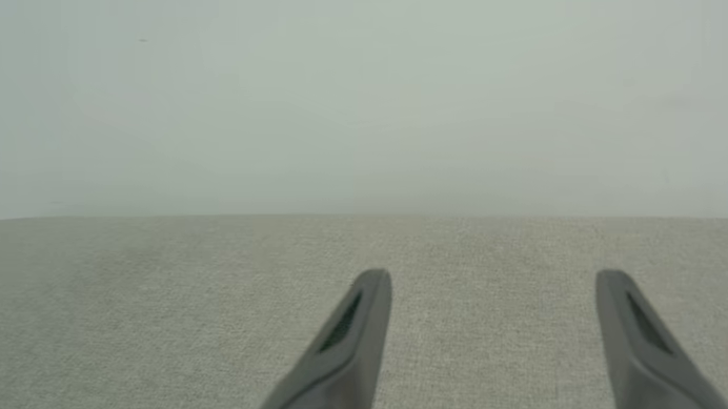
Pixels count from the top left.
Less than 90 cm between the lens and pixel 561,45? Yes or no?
Yes
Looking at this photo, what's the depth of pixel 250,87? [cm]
71.6
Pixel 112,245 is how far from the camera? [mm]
567
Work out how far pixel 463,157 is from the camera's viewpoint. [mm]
662
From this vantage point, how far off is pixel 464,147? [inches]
25.8
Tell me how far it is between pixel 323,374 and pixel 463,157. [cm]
60.4
